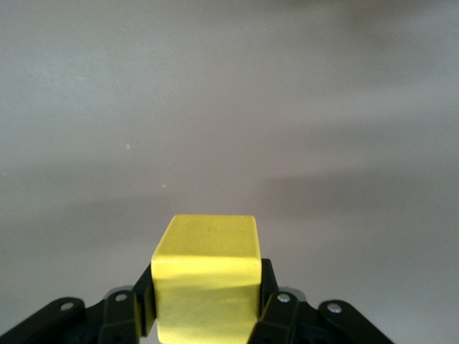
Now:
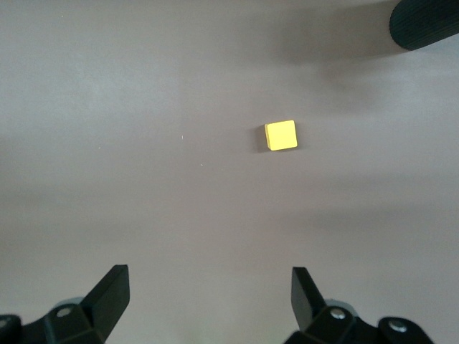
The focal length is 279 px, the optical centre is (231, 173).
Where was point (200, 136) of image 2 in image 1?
[154, 143]
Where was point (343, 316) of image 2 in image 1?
on the gripper
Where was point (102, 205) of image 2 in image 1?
[26, 253]
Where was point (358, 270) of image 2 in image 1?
[408, 315]
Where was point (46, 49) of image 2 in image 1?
out of view
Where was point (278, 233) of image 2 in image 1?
[287, 274]
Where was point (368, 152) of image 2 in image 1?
[422, 146]
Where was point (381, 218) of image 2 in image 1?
[442, 243]
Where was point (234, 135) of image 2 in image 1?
[208, 136]
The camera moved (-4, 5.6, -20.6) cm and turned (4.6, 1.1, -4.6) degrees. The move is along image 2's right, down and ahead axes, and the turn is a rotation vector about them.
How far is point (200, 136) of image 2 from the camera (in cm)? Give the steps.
Match in image 1: (154, 143)
Lens distortion: small
Without the rotation = (154, 143) rotated by (-4.6, -1.1, 4.6) degrees = (150, 159)
Shift in x = 150 - 200 = -50 px
Pixels from centre = 150 - 231 = -81 px
Depth = (focal length * move right - pixels from centre * move ahead) / shift = (279 * (-4) - (-81) * (-20.6)) / (-50) = (-1116 - 1668.6) / (-50) = -2784.6 / (-50) = 55.7 cm
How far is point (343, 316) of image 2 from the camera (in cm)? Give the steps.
Match in image 1: it moves with the camera, so can't triangulate
Depth by eye ≈ 10.2 cm
